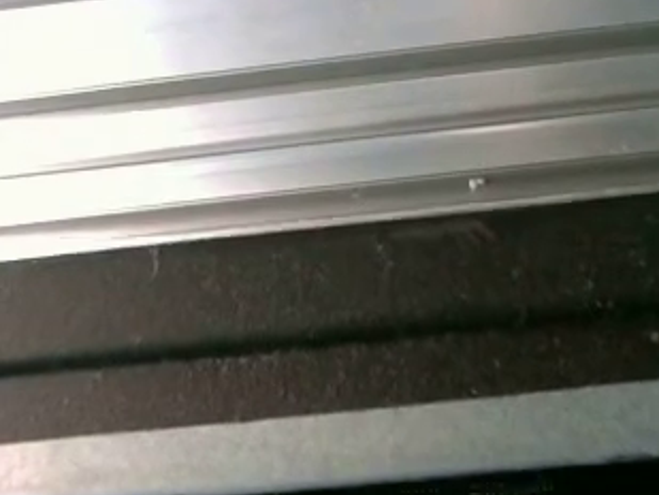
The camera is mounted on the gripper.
[request] Checking: how far is pixel (239, 402) from my camera right now? In mm, please. Roughly is fine.
[reply] 62 millimetres or so.
[request] Looking at this photo, what's the depth of pixel (139, 265)? In mm, please. Roughly is fine.
[reply] Approximately 64 millimetres.
[request] Estimate the true distance between pixel (175, 150) and pixel (254, 457). In mm, please. Roughly is fine.
[reply] Estimated: 205 millimetres.
[request] I'd like the distance from the camera to pixel (564, 154). In mm, please. Roughly is fine.
[reply] Approximately 231 millimetres.
